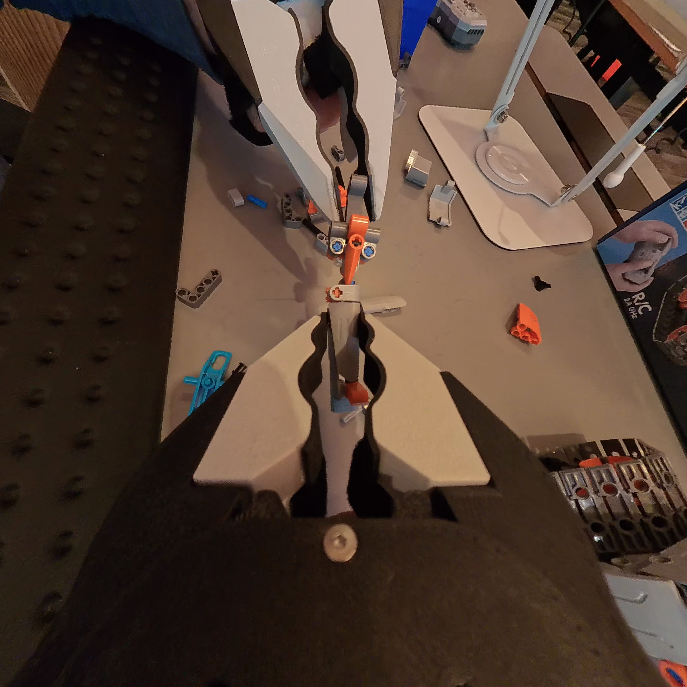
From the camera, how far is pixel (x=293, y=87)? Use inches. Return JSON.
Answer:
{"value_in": 5.2}
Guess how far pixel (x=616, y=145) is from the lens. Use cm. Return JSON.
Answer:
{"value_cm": 26.2}
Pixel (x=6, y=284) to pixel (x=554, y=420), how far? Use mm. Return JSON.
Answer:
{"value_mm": 373}
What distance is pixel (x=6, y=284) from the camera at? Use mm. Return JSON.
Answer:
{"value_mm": 156}
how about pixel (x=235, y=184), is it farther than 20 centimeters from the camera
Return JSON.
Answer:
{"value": true}
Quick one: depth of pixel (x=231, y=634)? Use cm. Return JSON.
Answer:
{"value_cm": 4.0}
